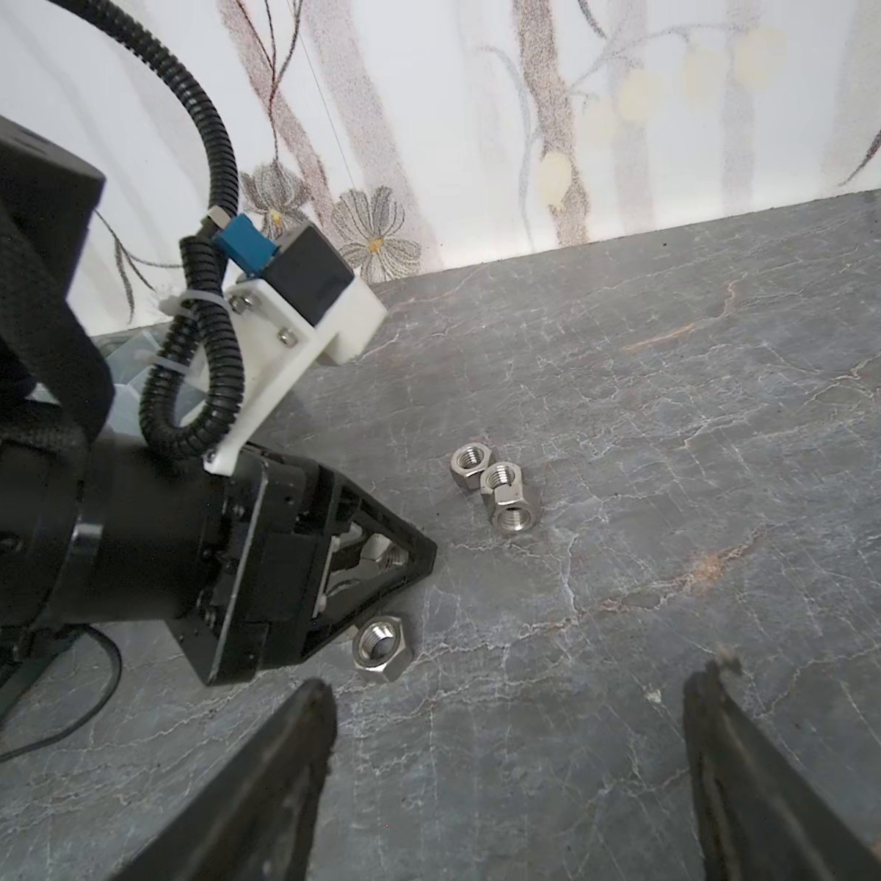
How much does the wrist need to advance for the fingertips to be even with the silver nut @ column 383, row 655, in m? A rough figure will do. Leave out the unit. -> 0.10
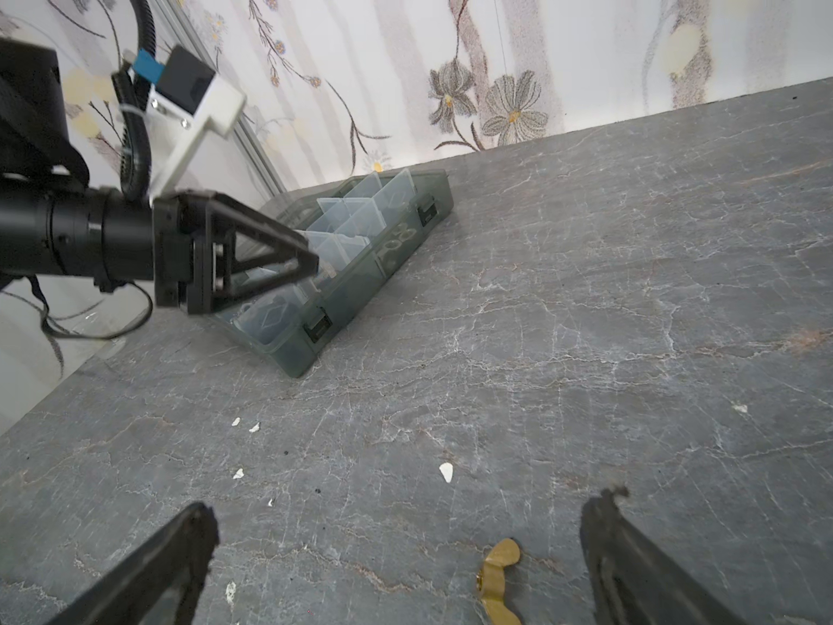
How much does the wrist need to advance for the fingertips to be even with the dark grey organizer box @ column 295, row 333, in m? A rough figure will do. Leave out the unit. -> 0.24
